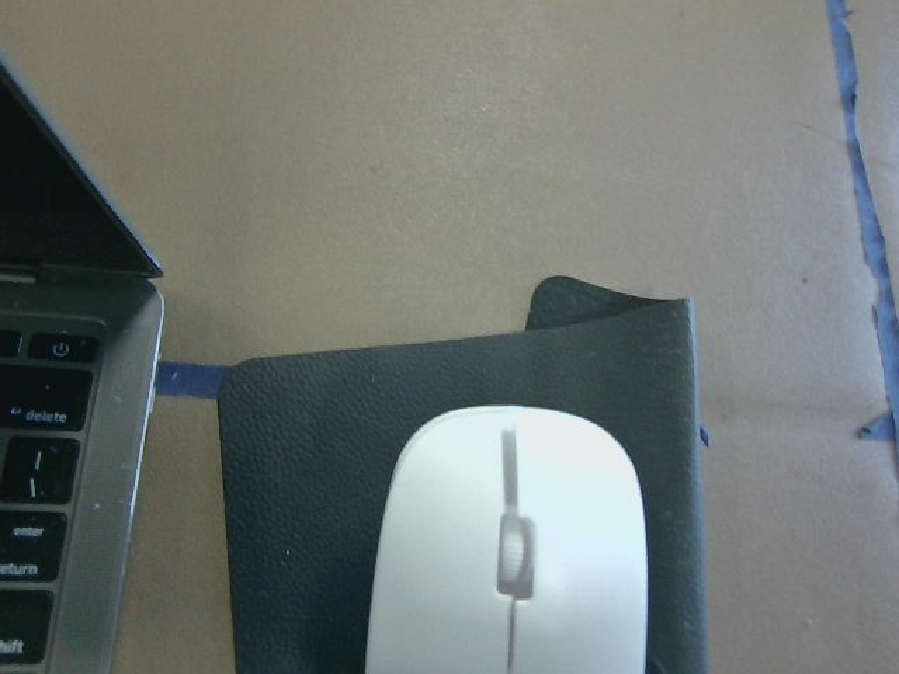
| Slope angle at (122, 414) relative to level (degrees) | 2 deg |
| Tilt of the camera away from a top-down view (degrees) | 20 deg |
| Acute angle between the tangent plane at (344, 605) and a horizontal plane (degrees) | 1 deg |
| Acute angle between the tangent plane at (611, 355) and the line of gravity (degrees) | 69 deg |
